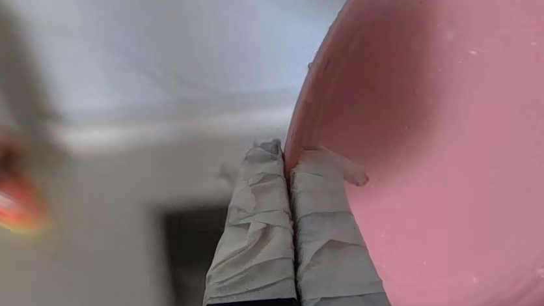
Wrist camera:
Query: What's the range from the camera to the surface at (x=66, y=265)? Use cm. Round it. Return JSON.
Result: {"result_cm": 43}
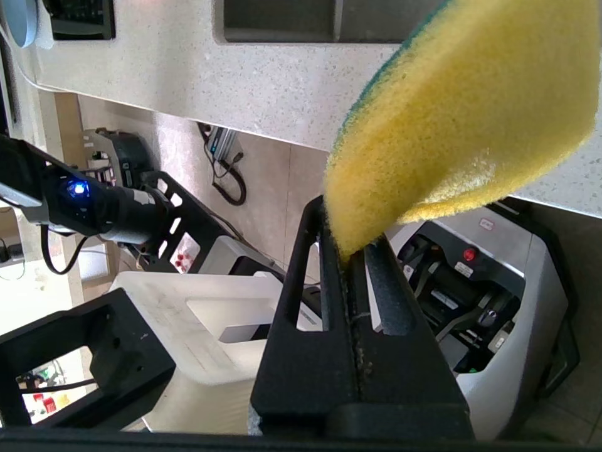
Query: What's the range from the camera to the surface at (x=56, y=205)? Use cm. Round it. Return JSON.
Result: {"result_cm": 51}
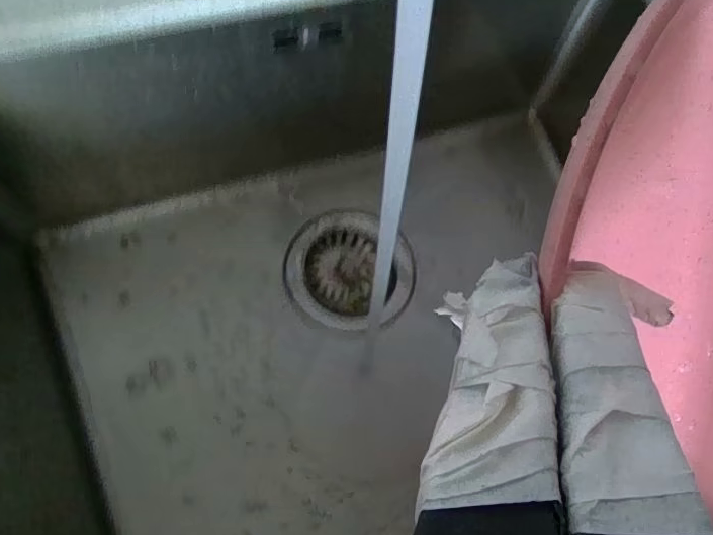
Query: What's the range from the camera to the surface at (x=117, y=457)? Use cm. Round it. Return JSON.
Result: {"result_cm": 54}
